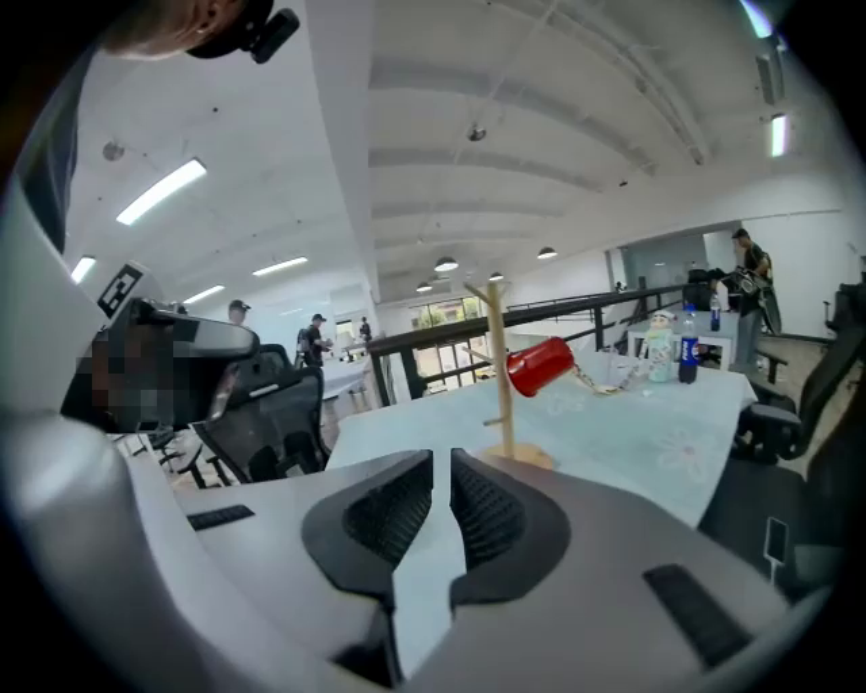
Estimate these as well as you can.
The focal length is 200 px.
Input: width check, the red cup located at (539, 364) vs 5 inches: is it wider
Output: No.
